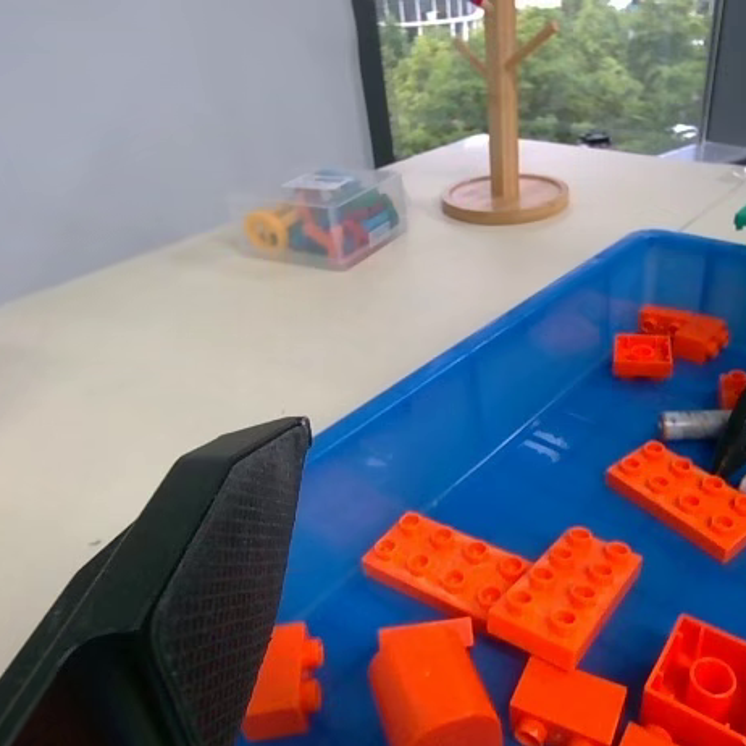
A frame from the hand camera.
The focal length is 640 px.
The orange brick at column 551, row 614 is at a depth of 0.200 m.
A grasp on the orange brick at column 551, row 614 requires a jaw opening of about 0.030 m.
